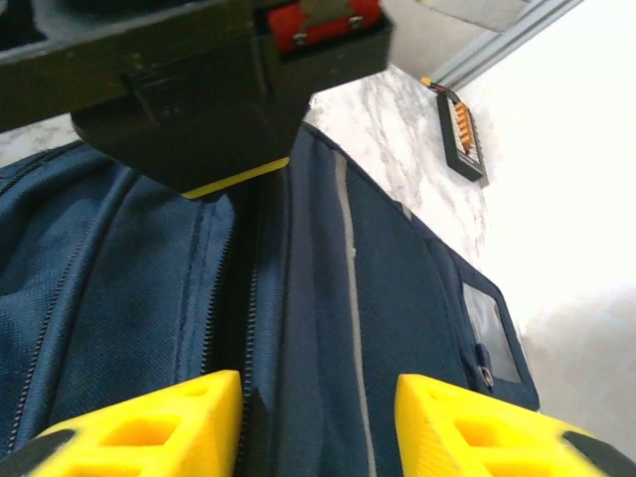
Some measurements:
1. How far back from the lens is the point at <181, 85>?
6.3 cm
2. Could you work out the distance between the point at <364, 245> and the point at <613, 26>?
56.4 cm
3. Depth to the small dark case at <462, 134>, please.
59.5 cm
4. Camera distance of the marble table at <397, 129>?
51.5 cm
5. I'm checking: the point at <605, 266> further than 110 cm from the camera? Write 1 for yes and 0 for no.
0
